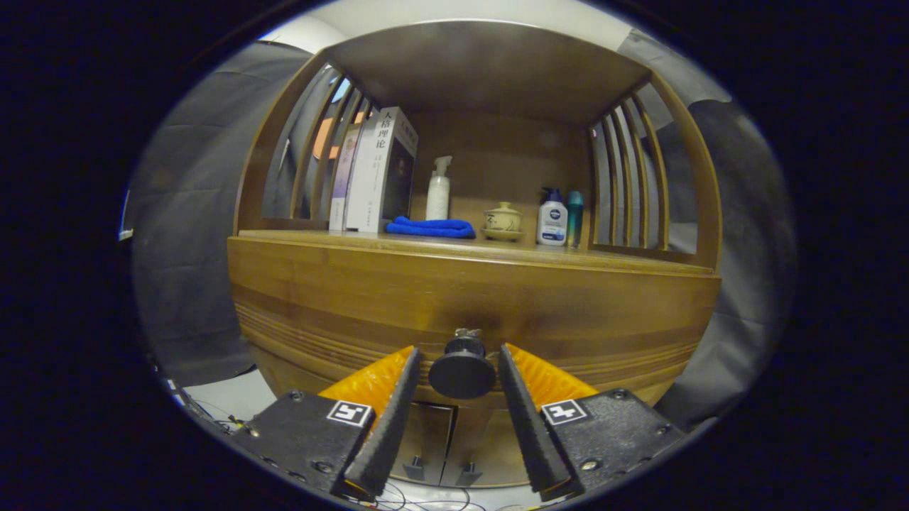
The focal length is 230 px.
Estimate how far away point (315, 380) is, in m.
0.15
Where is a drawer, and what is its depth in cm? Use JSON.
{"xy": [469, 309], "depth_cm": 14.2}
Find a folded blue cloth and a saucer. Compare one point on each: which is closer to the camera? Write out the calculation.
Folded blue cloth: at (431, 228), depth ≈ 34.8 cm
Saucer: at (501, 234), depth ≈ 41.5 cm
Comparison: 34.8 < 41.5
Answer: folded blue cloth
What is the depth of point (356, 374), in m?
0.10
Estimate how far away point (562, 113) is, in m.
0.39
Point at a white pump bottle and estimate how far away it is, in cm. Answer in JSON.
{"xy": [552, 218], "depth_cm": 44.6}
